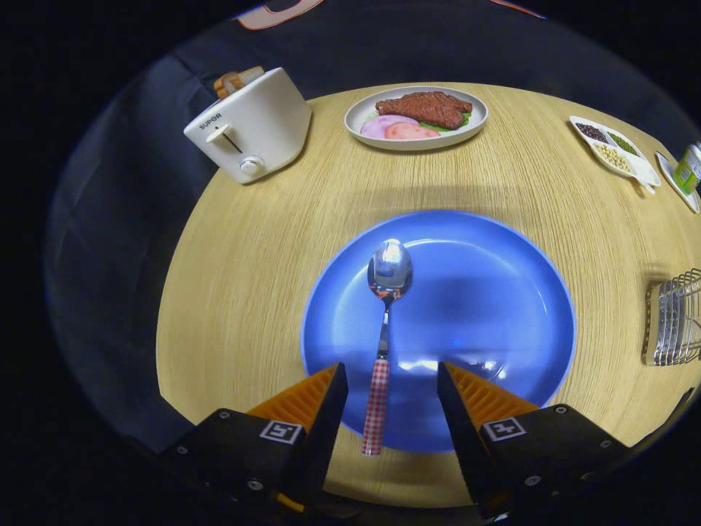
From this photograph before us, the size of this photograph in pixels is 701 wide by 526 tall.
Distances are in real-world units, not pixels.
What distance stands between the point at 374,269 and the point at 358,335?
63mm

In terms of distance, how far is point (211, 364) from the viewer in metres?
0.25

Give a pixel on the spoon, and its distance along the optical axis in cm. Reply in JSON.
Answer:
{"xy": [382, 343], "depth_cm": 16.7}

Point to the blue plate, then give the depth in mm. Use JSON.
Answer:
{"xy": [502, 306], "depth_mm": 153}

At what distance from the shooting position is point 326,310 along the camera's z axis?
0.19 m

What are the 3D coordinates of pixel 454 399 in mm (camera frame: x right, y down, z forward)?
(48, 78, 92)

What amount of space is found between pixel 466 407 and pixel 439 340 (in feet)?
0.29

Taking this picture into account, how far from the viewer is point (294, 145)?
30.4 centimetres

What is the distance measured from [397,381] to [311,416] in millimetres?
99

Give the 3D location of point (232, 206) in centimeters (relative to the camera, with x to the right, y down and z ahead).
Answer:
(-19.5, -10.5, 34.8)

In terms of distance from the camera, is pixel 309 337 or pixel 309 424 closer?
pixel 309 424

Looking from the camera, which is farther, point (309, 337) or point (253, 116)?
point (253, 116)

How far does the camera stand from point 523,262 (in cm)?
15.1

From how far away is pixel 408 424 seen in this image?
0.459 ft

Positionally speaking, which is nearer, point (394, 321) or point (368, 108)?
point (394, 321)

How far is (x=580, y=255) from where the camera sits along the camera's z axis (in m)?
0.14

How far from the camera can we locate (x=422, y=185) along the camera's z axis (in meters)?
0.24

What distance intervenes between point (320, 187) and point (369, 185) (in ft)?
0.21

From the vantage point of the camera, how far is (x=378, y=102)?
294mm
